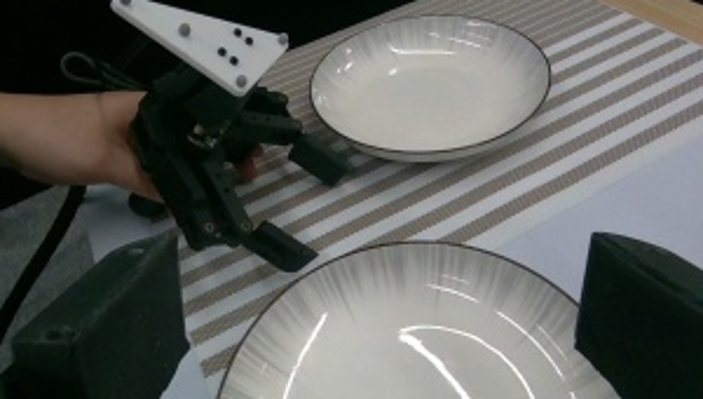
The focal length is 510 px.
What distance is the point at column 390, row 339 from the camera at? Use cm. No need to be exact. 27 centimetres or so.
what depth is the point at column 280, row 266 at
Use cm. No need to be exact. The depth is 30 centimetres.
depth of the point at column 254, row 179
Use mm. I'd estimate 385 millimetres.
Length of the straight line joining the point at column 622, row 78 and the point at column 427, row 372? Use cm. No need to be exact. The distance is about 30 centimetres.
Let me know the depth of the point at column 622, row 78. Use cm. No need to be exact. Depth: 41 centimetres.
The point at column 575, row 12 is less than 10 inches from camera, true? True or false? False.
